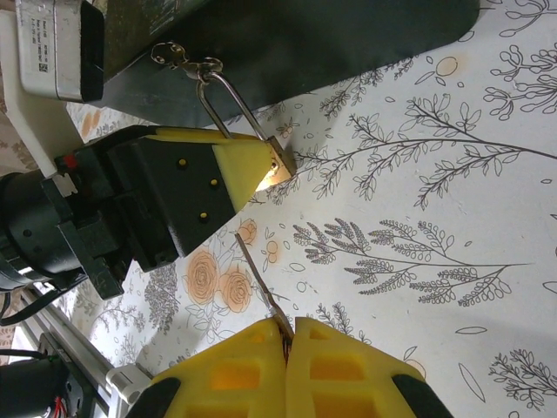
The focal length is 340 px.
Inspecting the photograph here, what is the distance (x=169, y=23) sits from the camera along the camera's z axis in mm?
150

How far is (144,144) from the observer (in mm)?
146

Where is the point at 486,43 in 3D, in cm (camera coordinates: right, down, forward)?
(8.6, -6.9, 14.0)

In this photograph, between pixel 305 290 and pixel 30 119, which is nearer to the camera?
pixel 30 119

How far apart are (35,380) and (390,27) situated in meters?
0.489

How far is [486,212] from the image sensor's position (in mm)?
131

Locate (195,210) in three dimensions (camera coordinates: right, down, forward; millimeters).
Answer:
(-41, 1, 161)

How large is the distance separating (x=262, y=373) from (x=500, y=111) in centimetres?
13.2

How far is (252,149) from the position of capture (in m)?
0.174

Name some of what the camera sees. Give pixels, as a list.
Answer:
- thin silver key (259, 282)

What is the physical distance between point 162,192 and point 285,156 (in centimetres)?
7.6

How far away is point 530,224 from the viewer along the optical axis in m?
0.121

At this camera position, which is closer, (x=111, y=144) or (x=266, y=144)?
(x=111, y=144)

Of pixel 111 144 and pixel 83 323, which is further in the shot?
pixel 83 323

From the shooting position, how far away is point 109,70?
196mm

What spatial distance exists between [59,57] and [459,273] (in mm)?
185

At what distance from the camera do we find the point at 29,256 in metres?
0.155

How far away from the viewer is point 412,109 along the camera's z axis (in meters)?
0.159
